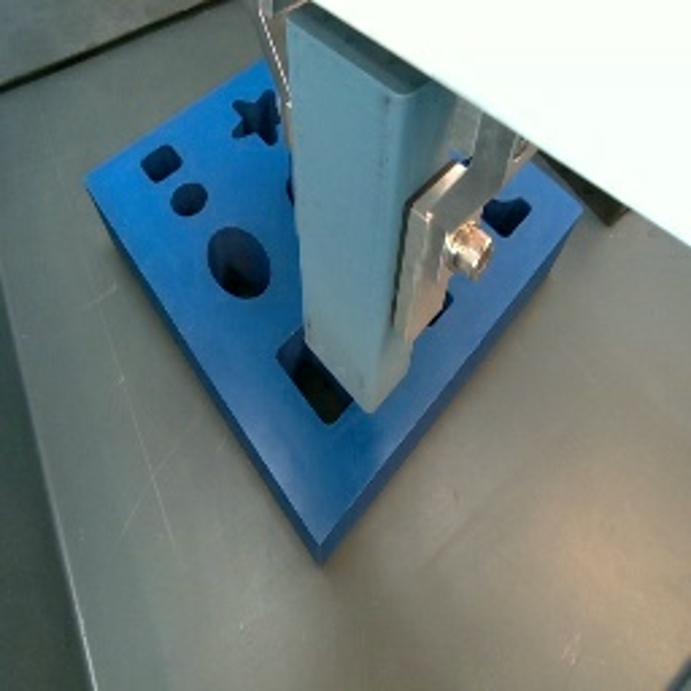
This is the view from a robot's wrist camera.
closest to lens, the surface at (619, 244) or the surface at (128, 433) - the surface at (128, 433)
the surface at (624, 287) minus the surface at (614, 578) depth - 78mm
Euclidean the surface at (638, 309)–the surface at (605, 508) - 122mm
depth at the surface at (71, 95) - 373mm
extra camera distance the surface at (638, 309) compared to the surface at (605, 508) - 56mm
point-to-point distance the surface at (614, 578)–the surface at (128, 433) - 284mm
